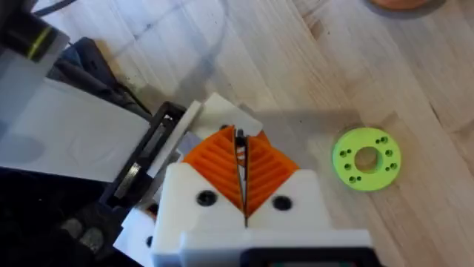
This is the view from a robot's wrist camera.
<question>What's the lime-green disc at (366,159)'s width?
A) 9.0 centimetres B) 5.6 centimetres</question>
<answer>A</answer>
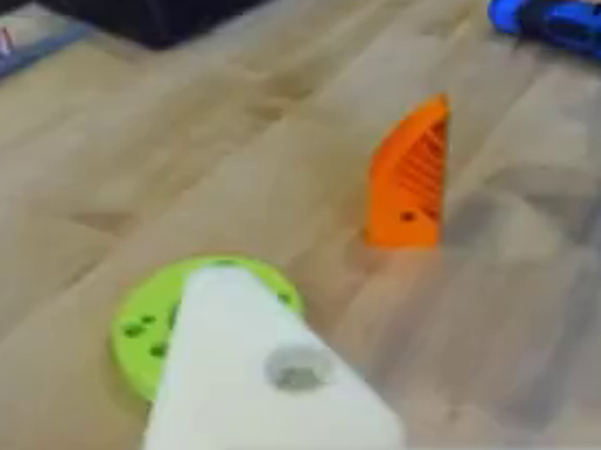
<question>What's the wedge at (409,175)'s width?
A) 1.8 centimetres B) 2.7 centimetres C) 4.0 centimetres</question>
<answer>C</answer>
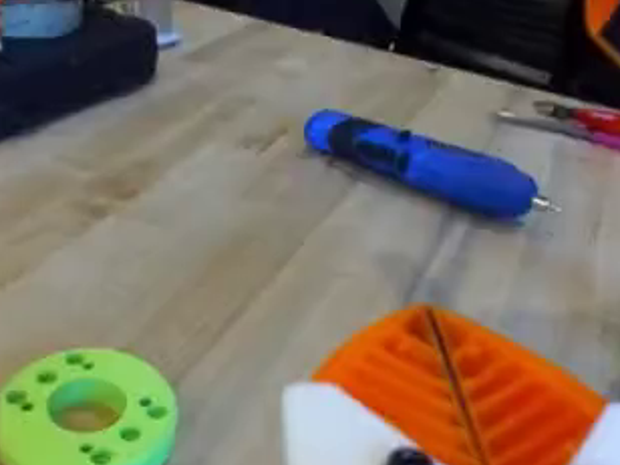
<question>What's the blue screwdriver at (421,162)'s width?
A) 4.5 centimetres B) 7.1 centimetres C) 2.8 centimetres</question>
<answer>A</answer>
